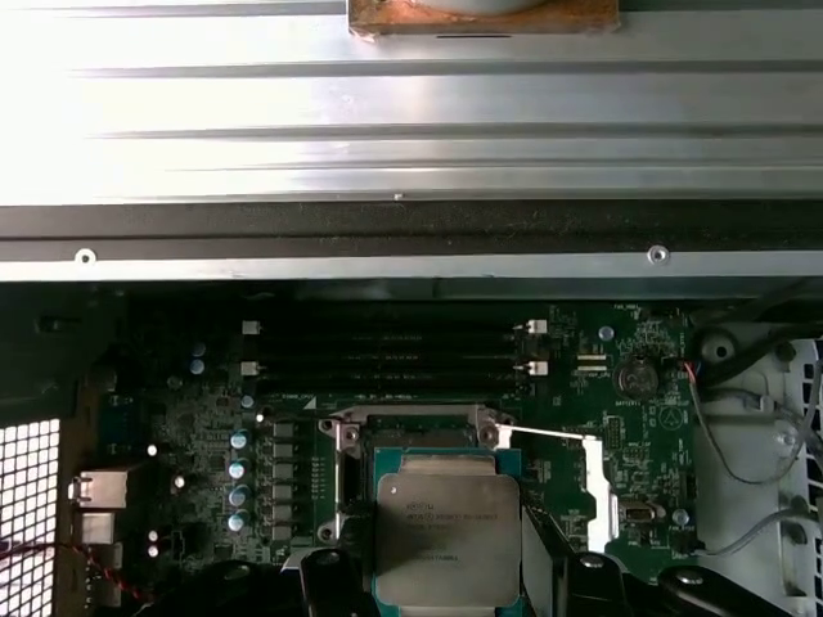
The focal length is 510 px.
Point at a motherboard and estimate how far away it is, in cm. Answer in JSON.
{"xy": [273, 411], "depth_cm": 26.6}
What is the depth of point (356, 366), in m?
0.27
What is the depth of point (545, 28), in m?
0.30
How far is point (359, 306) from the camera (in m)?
0.27
